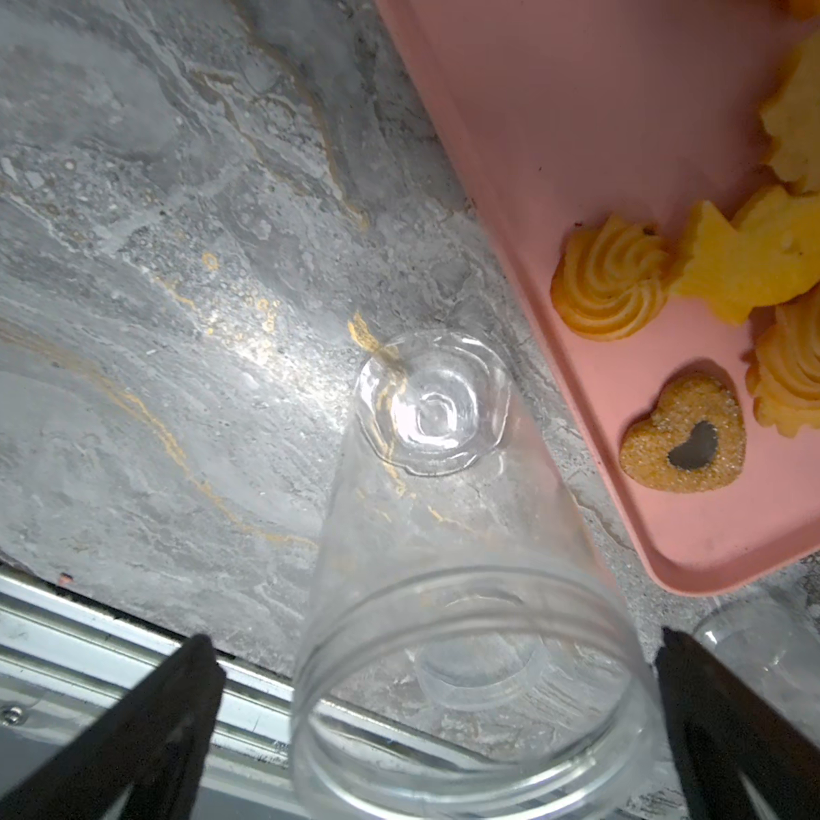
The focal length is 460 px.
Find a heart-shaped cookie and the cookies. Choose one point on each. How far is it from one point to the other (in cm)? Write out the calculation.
Heart-shaped cookie: at (683, 443), depth ≈ 18.1 cm
Cookies: at (801, 270), depth ≈ 14.8 cm
Offset across the image ≈ 5.9 cm
Depth offset = 18.1 − 14.8 = 3.3 cm
Total distance = √(offset across the image² + depth offset²) = √(5.9² + 3.3²) = 6.8 cm
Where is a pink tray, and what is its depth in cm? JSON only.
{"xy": [589, 106], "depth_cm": 14.2}
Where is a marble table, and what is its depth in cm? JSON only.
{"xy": [56, 249], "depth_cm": 15.0}
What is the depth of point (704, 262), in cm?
14.6
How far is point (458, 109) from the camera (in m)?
0.140
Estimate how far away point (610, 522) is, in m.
0.211
